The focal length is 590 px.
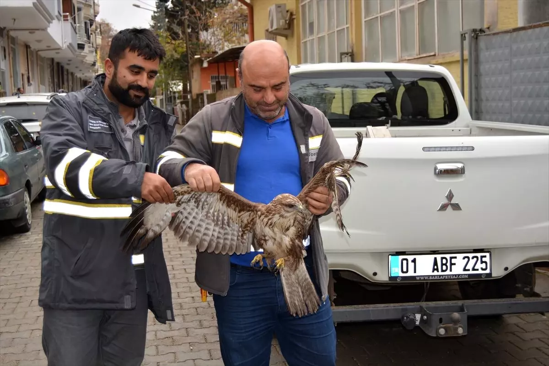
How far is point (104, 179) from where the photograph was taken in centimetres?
260

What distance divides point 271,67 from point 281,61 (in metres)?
0.06

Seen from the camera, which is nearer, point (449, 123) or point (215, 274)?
point (215, 274)

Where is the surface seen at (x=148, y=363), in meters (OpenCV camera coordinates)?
(-1.04, 1.48, 4.82)

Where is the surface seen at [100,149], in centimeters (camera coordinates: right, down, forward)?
(-87, -17, 293)

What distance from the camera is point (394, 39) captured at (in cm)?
1497

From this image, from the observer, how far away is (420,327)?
4105 millimetres

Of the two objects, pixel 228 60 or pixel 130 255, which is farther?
pixel 228 60

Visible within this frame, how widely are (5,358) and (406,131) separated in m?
4.24

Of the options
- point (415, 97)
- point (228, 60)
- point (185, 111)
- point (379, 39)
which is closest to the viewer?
point (415, 97)

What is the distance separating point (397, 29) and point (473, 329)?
10.5m

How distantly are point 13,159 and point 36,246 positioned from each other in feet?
4.73

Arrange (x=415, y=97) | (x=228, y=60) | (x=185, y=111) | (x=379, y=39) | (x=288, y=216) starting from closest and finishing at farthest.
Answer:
1. (x=288, y=216)
2. (x=415, y=97)
3. (x=379, y=39)
4. (x=228, y=60)
5. (x=185, y=111)

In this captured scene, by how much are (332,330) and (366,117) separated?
336 centimetres

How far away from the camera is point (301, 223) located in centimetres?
283

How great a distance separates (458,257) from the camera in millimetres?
4066

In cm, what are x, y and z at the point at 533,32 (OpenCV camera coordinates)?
(334, -194, 755)

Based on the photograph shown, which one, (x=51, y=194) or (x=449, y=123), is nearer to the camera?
(x=51, y=194)

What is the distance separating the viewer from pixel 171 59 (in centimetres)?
4928

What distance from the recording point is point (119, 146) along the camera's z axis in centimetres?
301

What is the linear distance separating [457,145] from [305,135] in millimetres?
1334

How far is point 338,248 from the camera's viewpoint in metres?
4.03

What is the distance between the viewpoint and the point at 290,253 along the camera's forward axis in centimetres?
287
